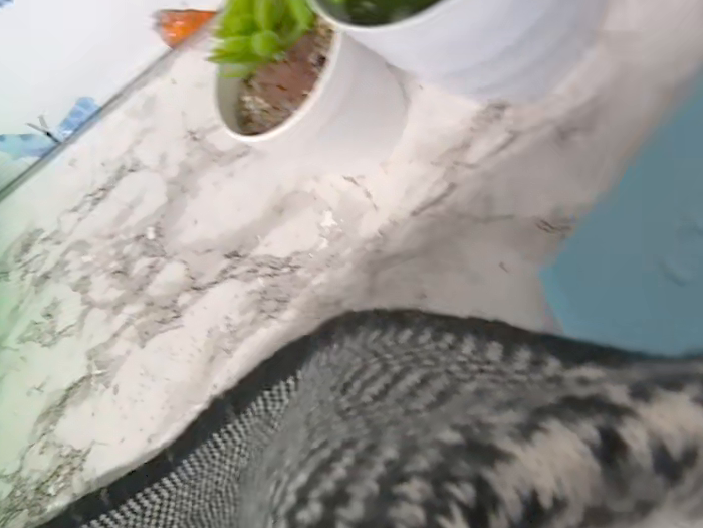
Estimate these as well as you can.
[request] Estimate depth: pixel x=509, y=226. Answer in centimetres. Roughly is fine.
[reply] 36 cm
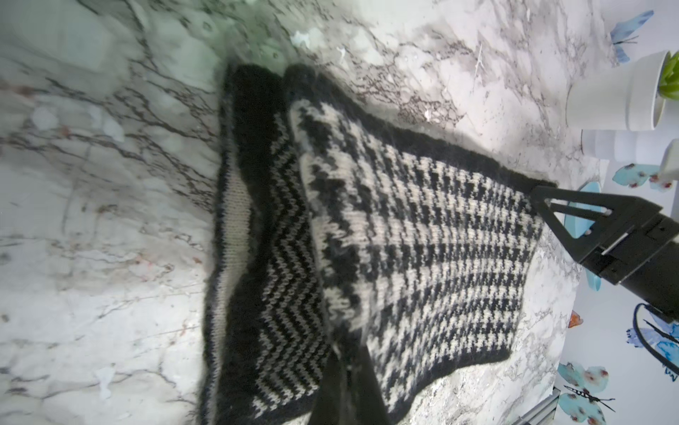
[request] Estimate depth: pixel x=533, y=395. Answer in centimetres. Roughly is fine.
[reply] 51 cm
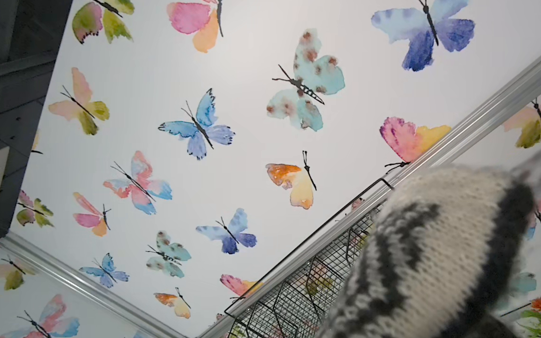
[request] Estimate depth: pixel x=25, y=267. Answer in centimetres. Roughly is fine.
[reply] 95 cm
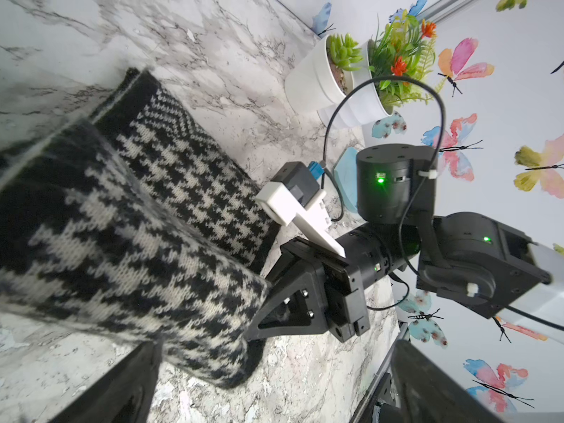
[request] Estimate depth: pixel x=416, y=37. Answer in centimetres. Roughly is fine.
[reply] 38 cm
